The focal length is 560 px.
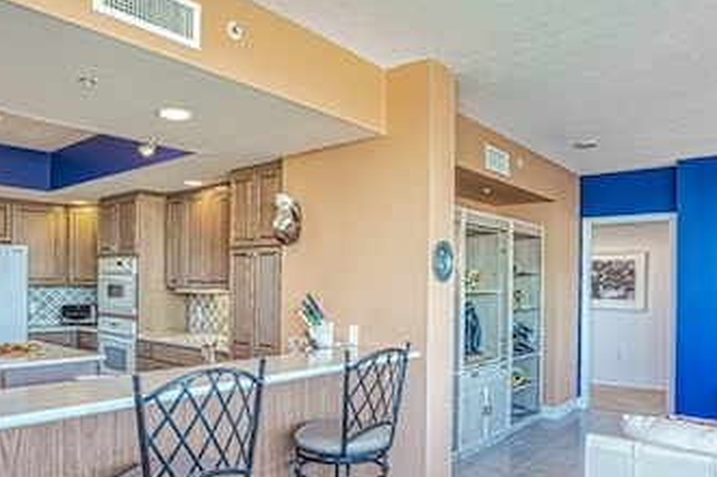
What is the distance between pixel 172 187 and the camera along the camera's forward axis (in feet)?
18.3

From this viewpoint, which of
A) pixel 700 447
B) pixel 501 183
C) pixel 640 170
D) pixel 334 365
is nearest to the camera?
pixel 700 447

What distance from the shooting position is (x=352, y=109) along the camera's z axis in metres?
3.17

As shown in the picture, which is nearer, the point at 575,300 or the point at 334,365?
the point at 334,365

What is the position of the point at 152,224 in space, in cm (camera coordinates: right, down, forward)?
(-213, -12, 577)

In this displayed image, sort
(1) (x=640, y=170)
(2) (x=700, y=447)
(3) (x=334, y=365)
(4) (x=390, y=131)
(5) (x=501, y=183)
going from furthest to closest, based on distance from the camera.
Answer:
(1) (x=640, y=170)
(5) (x=501, y=183)
(4) (x=390, y=131)
(3) (x=334, y=365)
(2) (x=700, y=447)

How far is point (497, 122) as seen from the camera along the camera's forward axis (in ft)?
14.7

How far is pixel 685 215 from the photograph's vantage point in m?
5.54

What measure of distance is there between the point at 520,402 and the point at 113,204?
16.0 ft

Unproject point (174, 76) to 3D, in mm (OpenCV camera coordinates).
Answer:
(-801, -689, 2480)

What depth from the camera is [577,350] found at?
632cm

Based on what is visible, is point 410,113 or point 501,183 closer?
point 410,113

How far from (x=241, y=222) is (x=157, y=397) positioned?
2846 mm

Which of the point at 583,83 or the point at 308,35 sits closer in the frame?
the point at 308,35

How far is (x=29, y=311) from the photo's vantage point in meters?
6.22

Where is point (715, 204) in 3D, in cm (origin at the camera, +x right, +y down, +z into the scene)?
(343, -30, 539)

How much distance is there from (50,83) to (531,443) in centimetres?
463

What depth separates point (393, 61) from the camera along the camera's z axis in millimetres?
3293

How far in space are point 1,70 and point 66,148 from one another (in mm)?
3521

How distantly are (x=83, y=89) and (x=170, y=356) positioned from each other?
3085mm

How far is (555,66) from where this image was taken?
130 inches

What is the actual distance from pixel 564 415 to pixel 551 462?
1.75m

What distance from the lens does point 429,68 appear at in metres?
3.25
